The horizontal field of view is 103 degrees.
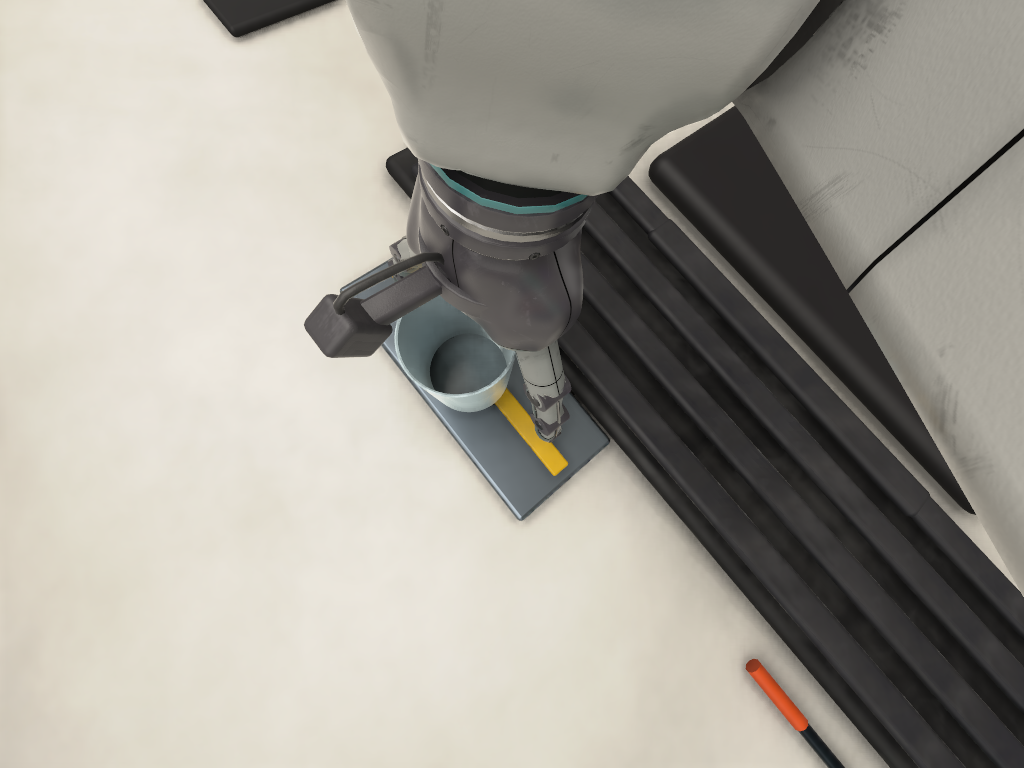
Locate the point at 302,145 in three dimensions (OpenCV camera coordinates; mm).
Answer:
(-193, -220, 377)

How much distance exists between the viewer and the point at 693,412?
326mm

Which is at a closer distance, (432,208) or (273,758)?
(432,208)

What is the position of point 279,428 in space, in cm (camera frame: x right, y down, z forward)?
(-17.6, 3.4, 31.0)

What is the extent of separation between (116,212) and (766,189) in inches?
22.84

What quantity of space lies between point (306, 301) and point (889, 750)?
0.55m

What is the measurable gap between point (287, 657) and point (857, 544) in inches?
17.05

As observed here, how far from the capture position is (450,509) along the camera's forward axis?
0.31 meters

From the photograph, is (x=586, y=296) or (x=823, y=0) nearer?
(x=823, y=0)

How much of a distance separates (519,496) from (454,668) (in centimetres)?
12.4

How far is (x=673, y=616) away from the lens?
1.028 ft

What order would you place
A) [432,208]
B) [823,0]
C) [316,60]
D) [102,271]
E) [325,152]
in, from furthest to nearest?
1. [316,60]
2. [325,152]
3. [102,271]
4. [432,208]
5. [823,0]

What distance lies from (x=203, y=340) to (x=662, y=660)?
1.399ft

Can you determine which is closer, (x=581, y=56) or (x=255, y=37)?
(x=581, y=56)

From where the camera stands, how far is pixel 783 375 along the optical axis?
346mm

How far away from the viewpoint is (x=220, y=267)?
337mm

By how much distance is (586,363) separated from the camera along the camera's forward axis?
0.32 m

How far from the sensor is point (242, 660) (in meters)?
0.27

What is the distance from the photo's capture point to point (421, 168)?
0.12 meters

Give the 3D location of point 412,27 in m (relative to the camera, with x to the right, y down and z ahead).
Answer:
(-0.016, -0.056, 0.064)

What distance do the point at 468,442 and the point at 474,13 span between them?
278 millimetres

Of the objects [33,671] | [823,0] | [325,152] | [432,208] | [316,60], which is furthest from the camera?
[316,60]

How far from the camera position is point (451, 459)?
321 mm
